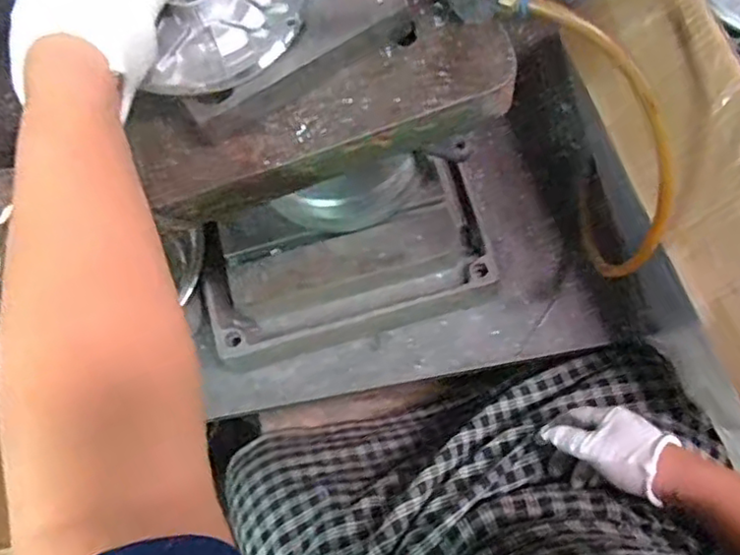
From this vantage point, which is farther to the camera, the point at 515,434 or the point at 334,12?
the point at 515,434

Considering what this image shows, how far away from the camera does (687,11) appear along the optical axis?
541 mm

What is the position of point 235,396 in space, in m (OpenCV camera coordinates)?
(-0.137, 0.125, 0.662)

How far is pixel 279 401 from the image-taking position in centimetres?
67.6

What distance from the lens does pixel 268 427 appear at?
948 mm

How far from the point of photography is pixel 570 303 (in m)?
0.67

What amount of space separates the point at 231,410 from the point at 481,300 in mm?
292

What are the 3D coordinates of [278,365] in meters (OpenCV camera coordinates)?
(-0.095, 0.097, 0.683)

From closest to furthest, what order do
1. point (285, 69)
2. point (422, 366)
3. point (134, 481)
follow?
1. point (134, 481)
2. point (285, 69)
3. point (422, 366)

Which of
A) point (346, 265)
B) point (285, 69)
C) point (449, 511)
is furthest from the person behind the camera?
point (346, 265)

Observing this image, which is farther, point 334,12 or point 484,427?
point 484,427

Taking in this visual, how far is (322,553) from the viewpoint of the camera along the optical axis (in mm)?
572

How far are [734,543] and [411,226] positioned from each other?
40.3 cm

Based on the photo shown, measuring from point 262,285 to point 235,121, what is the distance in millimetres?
244

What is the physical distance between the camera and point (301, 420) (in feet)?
3.13

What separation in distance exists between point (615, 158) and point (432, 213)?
187 millimetres

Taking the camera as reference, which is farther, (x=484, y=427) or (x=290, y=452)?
(x=290, y=452)

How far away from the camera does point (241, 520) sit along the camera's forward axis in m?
0.67

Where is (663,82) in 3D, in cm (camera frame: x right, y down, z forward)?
(25.9, -16.9, 55.3)

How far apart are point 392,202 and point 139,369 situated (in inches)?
14.82

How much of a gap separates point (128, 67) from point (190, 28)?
6.4 cm

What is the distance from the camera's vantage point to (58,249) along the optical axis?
300mm

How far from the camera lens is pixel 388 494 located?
24.71 inches
